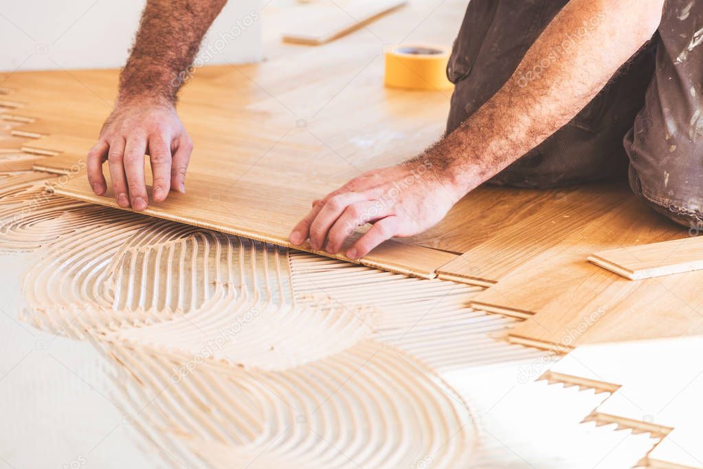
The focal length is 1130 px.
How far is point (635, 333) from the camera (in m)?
0.971
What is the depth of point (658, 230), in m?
1.166
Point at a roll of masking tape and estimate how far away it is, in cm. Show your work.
Position in the image: (417, 67)
Edge pixels: (386, 65), (446, 69)
Size in pixels = sqrt((446 - 386)^2 + (69 - 65)^2) = 60 px
Real size ≈ 9.6 cm
Distance = focal length * real size / size in pixels = 1130 * 9.6 / 60 = 180.8 cm
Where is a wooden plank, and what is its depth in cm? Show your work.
Position in the image: (262, 218)
Edge pixels: (64, 181), (450, 260)
Size in pixels = sqrt((450 - 64)^2 + (260 - 181)^2) = 394 px
Real size ≈ 39.7 cm
Distance = focal length * real size / size in pixels = 1130 * 39.7 / 394 = 113.9 cm
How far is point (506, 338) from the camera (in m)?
0.970
